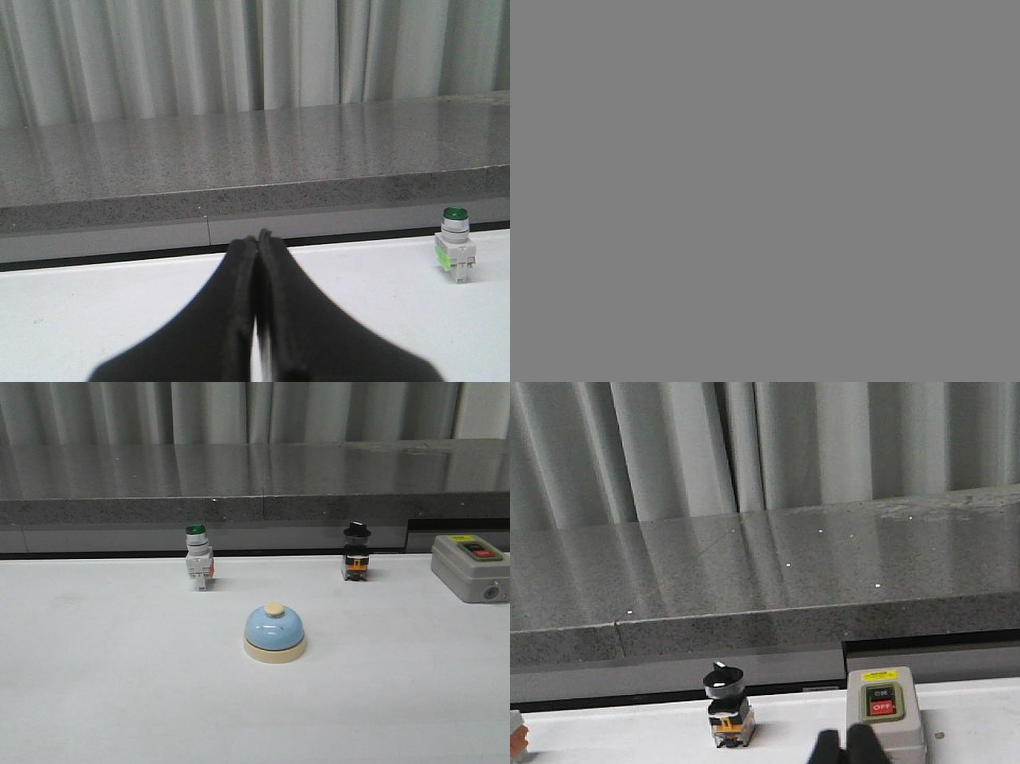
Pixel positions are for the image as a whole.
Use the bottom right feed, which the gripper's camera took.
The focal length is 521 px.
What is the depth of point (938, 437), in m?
1.039
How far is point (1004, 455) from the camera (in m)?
1.028
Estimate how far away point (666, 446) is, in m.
1.087
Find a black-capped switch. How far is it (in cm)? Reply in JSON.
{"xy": [728, 706], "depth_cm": 45.0}
